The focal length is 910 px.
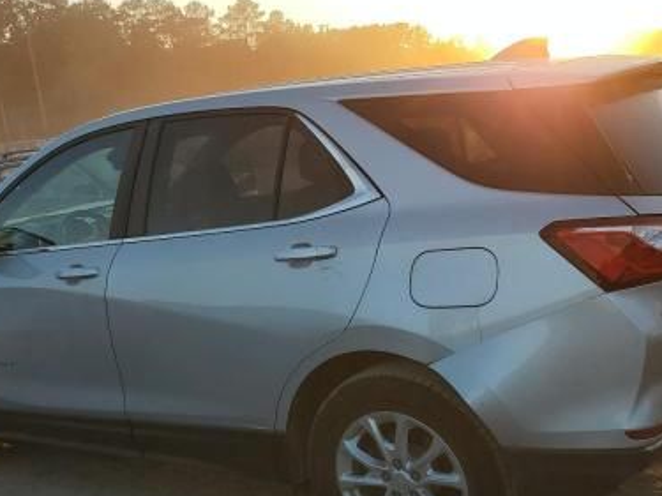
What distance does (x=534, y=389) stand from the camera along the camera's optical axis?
2.67 metres

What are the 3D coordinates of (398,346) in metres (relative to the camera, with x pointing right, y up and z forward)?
(0.21, -0.31, 2.84)

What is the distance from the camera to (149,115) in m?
3.77

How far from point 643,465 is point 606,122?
1049 millimetres

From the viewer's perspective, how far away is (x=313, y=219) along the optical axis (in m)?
3.12

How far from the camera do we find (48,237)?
13.2 ft

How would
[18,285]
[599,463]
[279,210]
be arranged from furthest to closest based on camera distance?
[18,285] → [279,210] → [599,463]

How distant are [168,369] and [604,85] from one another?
1866 millimetres

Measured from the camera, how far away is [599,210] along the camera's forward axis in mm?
2659

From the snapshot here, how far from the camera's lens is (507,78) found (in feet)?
9.76

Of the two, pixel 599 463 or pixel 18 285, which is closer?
pixel 599 463

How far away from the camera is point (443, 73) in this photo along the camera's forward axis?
3.25 meters

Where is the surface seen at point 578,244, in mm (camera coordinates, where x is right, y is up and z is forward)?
(711, 9, 2629)

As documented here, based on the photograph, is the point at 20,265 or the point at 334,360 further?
the point at 20,265

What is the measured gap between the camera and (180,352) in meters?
3.40

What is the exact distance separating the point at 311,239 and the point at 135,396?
1098 millimetres

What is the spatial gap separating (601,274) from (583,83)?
655 millimetres

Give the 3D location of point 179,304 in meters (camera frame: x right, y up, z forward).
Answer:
(-0.57, -0.21, 3.37)

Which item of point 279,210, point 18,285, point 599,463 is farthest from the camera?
point 18,285

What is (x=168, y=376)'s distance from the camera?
3471mm

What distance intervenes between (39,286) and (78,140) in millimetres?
659

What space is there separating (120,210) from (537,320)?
1842 mm
